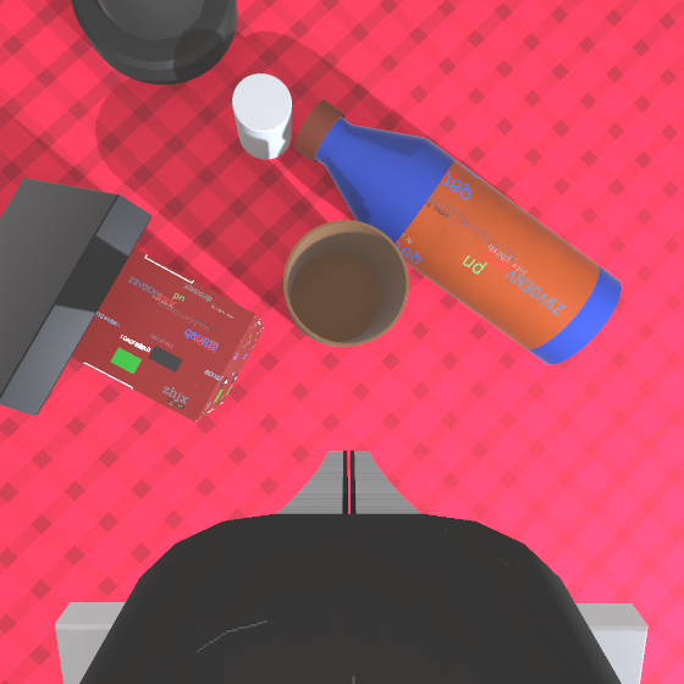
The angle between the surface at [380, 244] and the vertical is 1°.
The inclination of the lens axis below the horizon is 84°.
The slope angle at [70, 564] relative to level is 0°.
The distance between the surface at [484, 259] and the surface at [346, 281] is 8.5 cm.
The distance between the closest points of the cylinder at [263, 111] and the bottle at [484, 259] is 0.9 cm.
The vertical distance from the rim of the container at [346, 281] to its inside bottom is 6.4 cm.
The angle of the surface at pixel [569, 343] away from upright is 46°.
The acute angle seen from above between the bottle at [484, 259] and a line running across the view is 35°.
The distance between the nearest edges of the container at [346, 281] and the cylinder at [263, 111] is 6.1 cm.
